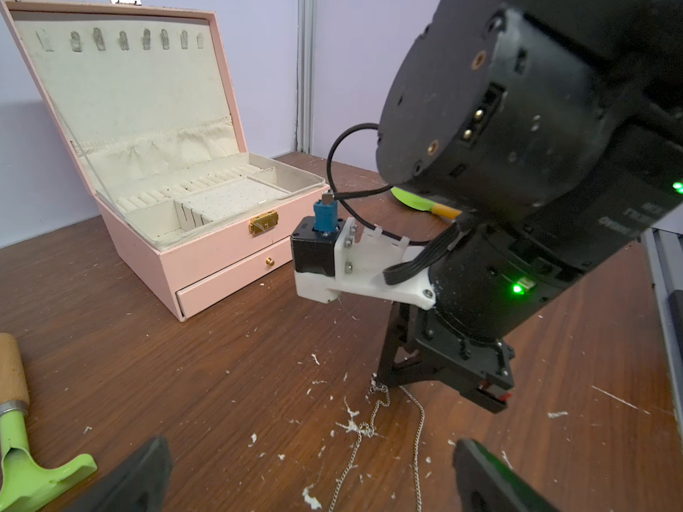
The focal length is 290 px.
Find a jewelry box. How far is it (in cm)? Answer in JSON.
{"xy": [214, 258], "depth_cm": 31.6}
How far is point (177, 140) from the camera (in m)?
0.431
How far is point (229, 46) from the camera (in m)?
0.589
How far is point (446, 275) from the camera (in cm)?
17.4
